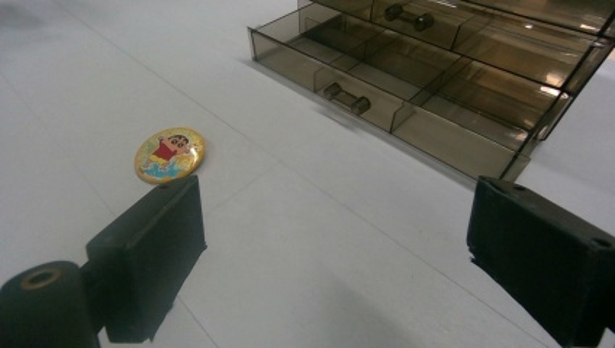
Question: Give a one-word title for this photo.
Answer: Tabletop

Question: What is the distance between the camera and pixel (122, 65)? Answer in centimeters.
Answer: 28.2

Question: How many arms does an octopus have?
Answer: An octopus has eight arms.

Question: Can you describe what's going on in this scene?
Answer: Two dark gripper fingers reach in over a pale surface marked with thin lines. A round badge with a cartoon character lies on the left, and a see-through brownish drawer unit stands at the upper right with its bottom drawer pulled out.

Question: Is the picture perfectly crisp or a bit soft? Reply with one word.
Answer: Soft

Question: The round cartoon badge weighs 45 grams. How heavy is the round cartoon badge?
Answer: The badge weighs 45 grams.

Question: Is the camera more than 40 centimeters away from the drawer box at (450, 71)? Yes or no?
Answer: no

